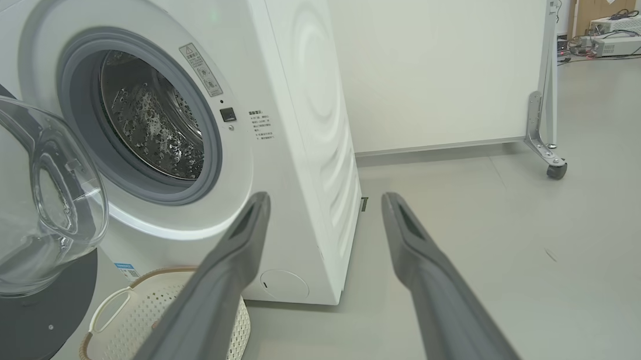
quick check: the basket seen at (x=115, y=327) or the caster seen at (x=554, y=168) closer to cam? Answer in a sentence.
That would be the basket.
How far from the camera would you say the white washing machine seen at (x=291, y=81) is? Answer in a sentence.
It's about 44 cm away.
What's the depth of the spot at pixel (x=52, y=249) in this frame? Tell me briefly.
Maybe 34 cm.
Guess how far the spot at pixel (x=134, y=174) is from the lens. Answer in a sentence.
The camera is 58 cm from the spot at pixel (x=134, y=174).
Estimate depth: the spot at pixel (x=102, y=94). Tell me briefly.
Somewhere near 55 cm.
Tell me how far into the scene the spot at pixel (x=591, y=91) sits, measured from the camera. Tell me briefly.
131 cm from the camera.
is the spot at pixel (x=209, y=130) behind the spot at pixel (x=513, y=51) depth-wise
no
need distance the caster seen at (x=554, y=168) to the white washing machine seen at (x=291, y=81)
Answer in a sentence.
The distance is about 82 cm.
